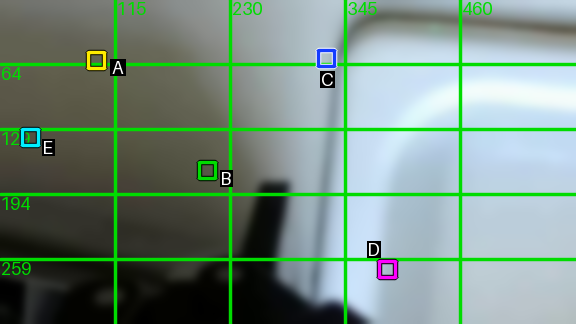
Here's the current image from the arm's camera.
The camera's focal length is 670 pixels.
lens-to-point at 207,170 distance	47.2 cm
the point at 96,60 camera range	48.7 cm
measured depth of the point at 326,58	43.4 cm
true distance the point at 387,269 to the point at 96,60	25.3 cm
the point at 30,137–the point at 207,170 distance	14.2 cm
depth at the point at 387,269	45.3 cm
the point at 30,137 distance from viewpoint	51.3 cm
